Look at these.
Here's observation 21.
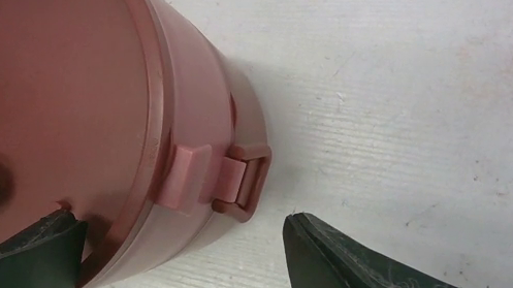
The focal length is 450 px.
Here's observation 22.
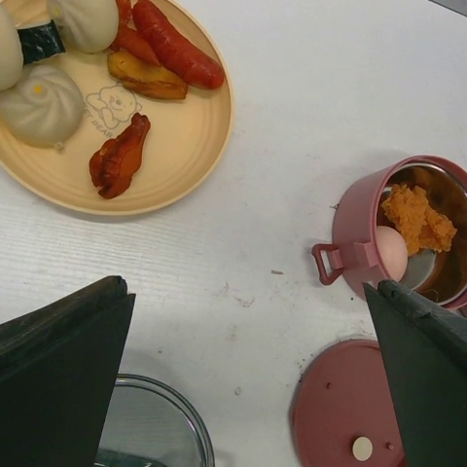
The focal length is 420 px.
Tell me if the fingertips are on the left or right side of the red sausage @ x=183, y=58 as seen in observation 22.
right

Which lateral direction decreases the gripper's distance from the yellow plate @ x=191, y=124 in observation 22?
left

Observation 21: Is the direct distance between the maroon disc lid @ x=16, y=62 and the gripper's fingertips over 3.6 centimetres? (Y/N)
Y

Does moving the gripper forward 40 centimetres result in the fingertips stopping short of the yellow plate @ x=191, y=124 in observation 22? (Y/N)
N

